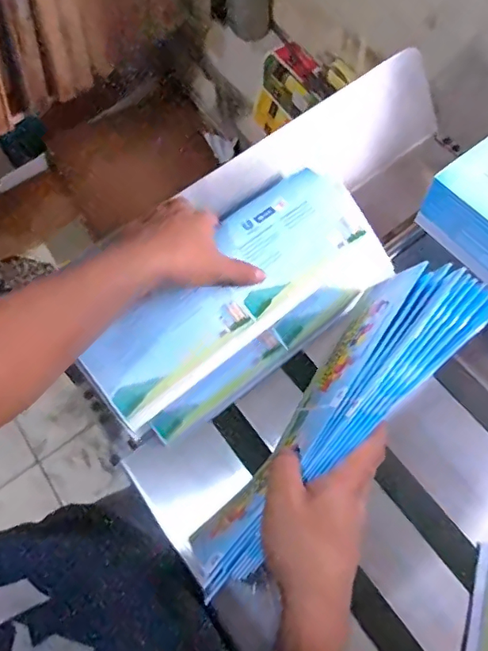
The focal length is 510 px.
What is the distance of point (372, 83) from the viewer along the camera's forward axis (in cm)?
59.4

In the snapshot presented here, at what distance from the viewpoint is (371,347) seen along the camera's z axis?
1.411 ft

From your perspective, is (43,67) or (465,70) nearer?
(465,70)

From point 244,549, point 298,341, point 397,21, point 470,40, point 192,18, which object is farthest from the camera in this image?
point 192,18

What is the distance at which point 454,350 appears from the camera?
1.387 feet

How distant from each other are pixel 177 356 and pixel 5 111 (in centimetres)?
83.3

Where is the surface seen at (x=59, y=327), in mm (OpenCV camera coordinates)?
(-143, 0, 396)

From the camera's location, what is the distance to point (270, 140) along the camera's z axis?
0.556 metres

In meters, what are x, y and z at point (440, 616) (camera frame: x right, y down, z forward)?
(0.173, 0.255, 0.464)

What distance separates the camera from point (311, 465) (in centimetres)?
38.9

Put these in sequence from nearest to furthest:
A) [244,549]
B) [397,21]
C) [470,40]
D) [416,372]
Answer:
1. [244,549]
2. [416,372]
3. [470,40]
4. [397,21]

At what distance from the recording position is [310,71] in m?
1.105

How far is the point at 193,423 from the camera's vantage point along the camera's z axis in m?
0.510

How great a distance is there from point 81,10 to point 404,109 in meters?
0.758

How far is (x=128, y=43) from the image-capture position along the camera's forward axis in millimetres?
1134

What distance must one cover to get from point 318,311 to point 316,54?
79.4cm

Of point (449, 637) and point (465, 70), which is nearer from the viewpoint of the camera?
point (449, 637)

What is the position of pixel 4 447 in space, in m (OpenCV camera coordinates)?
(-0.638, 0.322, 1.377)

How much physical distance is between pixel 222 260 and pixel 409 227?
0.259m

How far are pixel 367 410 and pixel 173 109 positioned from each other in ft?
3.742

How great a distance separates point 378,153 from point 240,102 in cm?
77.4

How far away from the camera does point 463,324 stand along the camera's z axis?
432 millimetres

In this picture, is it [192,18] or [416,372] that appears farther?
[192,18]
